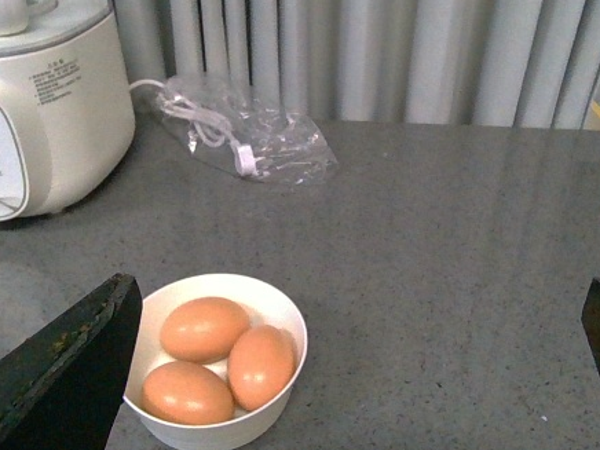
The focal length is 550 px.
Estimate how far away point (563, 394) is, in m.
0.361
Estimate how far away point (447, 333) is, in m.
0.407
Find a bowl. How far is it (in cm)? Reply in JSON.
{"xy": [269, 306], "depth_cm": 37.7}
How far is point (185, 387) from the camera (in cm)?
31.1
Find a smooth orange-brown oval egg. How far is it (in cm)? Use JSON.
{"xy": [183, 392], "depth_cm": 30.9}
